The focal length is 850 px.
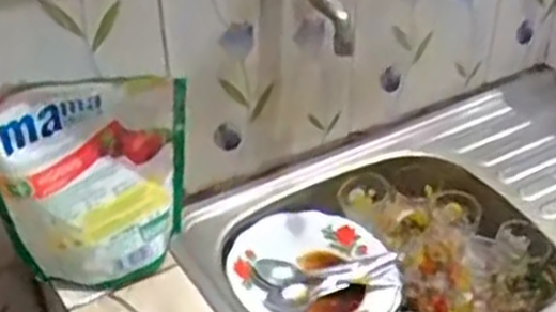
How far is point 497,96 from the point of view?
1237 mm

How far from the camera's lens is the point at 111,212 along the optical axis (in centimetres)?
91.9

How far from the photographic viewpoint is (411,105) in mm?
1168

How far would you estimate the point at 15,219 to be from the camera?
0.872m

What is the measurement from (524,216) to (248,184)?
0.350 meters

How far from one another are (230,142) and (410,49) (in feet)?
0.889

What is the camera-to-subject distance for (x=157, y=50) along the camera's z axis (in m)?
0.923

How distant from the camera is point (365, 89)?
1125 millimetres

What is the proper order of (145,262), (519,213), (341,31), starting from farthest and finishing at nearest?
(519,213) > (145,262) > (341,31)

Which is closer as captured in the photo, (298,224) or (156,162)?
(156,162)

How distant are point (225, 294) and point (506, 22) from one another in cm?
55.7

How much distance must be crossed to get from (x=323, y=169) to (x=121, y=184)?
0.967 ft

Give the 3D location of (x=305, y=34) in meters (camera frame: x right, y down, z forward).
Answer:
(0.033, -0.141, 1.011)

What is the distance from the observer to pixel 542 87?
127.2 centimetres

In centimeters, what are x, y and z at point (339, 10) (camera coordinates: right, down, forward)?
(6.1, -14.3, 84.8)

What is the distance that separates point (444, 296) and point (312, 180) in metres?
0.224

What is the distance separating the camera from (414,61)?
44.70 inches

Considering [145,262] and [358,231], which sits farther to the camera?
[358,231]

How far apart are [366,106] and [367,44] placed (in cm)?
8.9

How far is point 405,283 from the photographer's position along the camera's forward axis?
3.397 ft

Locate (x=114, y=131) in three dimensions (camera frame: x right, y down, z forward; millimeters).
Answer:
(-163, -23, 889)

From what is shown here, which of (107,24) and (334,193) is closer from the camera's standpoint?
(107,24)

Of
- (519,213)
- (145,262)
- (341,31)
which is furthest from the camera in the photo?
(519,213)
